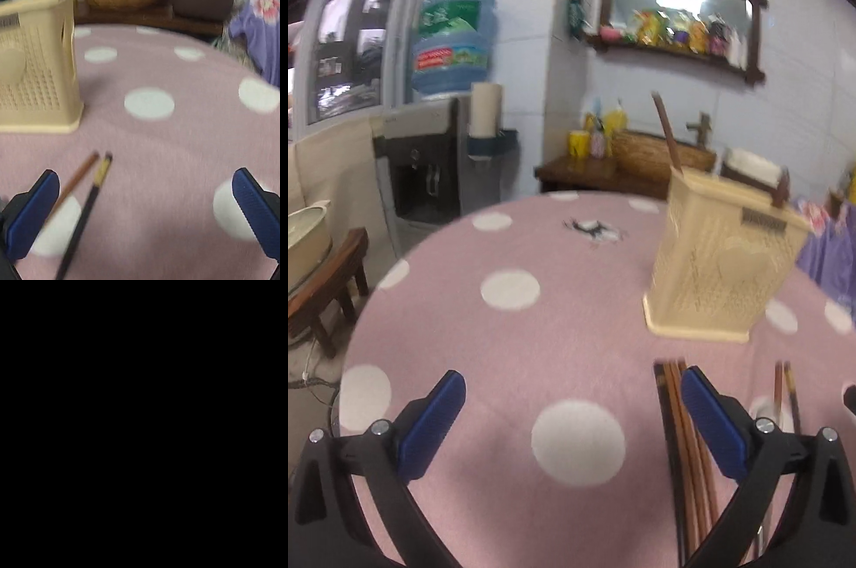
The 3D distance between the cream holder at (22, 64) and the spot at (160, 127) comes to 18 cm.
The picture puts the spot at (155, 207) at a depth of 19 cm.
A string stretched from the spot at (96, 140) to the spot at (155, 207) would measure 11 cm.
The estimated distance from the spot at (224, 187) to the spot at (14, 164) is 23 cm.
